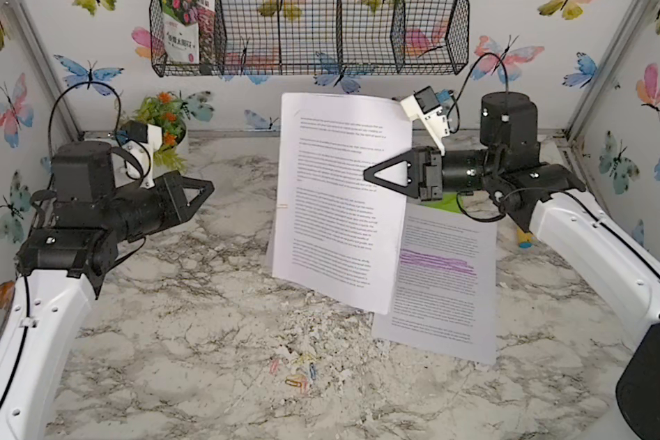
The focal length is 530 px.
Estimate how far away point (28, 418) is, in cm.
42.2
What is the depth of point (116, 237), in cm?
58.7
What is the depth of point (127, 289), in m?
0.98
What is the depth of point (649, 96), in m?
1.01
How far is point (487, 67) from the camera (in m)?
1.14
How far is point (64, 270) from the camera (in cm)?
51.3
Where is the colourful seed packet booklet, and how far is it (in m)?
(188, 1), 0.888 m
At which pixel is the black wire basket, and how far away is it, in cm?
(371, 15), 100.7 cm
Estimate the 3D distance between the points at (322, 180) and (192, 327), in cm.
37.8
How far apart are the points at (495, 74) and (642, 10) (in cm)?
28.4
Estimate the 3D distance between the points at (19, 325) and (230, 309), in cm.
51.0
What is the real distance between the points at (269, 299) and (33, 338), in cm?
54.4
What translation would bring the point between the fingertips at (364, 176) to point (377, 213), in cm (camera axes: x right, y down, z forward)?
1.9, 5.1, 0.2
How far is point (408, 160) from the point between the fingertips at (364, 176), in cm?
6.7
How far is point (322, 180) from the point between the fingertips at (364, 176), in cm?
7.6
